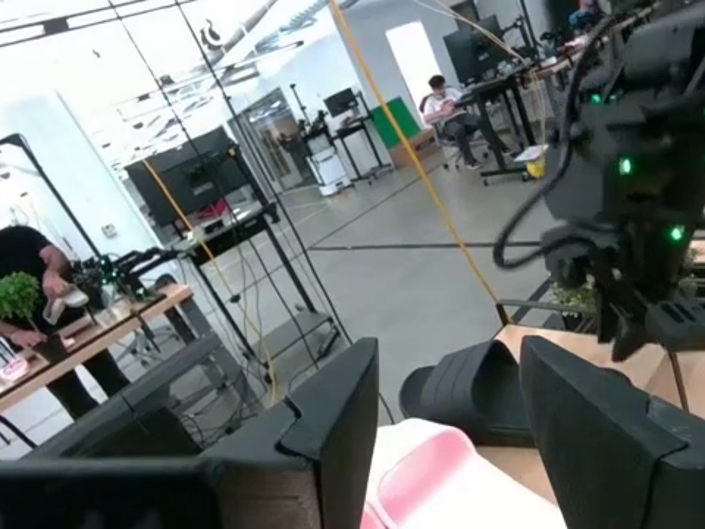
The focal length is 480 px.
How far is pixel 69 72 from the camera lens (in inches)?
120.57

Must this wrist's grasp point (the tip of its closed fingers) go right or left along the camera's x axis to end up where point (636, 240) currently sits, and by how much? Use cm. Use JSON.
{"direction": "right", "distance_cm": 19.0}

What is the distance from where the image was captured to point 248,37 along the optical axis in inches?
210.10

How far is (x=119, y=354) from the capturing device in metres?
2.689

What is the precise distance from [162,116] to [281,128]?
231.7cm

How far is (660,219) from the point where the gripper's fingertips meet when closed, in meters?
0.298

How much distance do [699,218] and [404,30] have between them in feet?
18.392

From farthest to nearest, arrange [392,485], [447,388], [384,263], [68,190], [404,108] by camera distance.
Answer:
[404,108] > [384,263] > [68,190] > [447,388] > [392,485]

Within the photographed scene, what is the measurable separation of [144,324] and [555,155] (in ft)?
7.942

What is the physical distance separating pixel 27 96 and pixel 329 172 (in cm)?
339.6

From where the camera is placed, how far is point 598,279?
1.148ft

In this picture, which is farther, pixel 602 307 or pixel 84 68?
pixel 84 68

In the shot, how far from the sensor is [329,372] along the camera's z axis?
0.279ft

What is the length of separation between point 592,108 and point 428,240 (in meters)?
3.723

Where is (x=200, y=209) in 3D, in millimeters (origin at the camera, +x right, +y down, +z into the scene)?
(-858, -313, 2813)

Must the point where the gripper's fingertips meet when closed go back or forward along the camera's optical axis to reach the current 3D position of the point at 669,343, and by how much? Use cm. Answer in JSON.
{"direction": "forward", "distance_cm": 19.0}

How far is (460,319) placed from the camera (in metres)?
2.608

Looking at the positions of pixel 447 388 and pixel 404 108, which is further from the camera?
pixel 404 108

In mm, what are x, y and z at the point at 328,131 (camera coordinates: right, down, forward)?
(-278, -1599, 5797)

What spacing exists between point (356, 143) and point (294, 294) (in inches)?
124.22

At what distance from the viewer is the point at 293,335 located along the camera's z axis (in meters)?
3.173

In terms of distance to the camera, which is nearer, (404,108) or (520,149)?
(520,149)

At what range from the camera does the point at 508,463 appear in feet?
1.293

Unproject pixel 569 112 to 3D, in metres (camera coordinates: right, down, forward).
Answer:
(0.145, -0.102, 0.306)

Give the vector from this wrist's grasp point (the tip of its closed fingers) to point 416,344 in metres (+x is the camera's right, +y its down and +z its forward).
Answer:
(0.331, 0.418, 2.469)

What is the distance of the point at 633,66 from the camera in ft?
1.038

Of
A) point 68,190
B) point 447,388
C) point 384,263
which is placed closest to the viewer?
point 447,388
